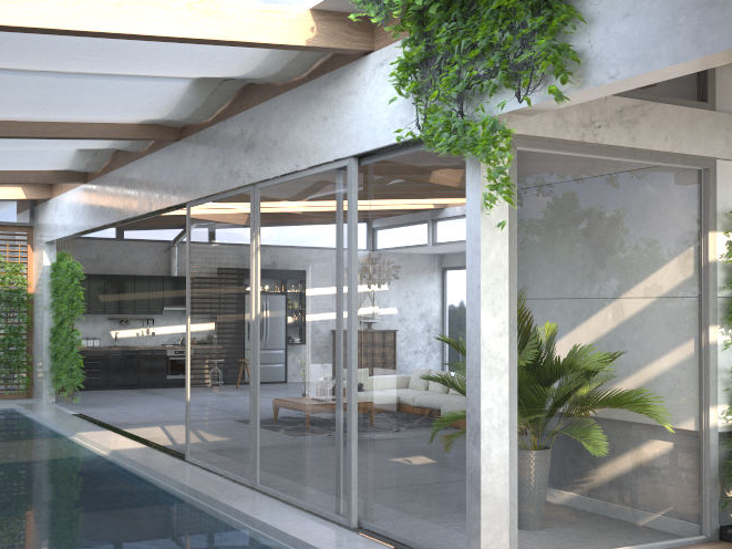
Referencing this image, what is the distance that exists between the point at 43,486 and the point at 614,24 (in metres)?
6.78

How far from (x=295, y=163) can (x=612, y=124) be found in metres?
2.75

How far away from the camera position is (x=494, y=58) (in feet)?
17.8

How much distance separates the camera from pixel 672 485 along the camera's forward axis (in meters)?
6.58

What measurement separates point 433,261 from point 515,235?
2.20 ft

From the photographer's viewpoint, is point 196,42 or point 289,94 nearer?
point 196,42

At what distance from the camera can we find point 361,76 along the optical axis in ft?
23.3

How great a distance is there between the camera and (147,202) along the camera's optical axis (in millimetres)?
11597

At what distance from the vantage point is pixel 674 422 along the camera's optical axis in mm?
6615

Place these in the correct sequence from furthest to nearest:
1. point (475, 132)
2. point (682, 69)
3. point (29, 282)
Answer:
point (29, 282) → point (475, 132) → point (682, 69)

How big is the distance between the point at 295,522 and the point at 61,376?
9.40m

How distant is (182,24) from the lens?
20.7 feet

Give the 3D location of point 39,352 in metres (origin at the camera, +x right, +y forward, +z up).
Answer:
(-5.68, 17.04, -1.36)

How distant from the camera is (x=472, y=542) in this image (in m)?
5.81

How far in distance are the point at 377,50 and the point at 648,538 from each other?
12.5ft

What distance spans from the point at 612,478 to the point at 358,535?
1.85 meters

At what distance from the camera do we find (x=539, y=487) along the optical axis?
603cm

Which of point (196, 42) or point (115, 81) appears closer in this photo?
point (196, 42)

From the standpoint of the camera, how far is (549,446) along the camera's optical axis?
239 inches

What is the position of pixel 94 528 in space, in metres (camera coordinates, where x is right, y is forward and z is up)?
(-2.06, 7.36, -1.93)

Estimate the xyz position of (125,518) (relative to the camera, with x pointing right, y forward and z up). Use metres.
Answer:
(-1.91, 7.72, -1.94)

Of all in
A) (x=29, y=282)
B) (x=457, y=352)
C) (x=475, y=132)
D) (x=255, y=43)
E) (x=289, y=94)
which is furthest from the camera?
(x=29, y=282)

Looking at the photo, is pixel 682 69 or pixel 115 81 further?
pixel 115 81
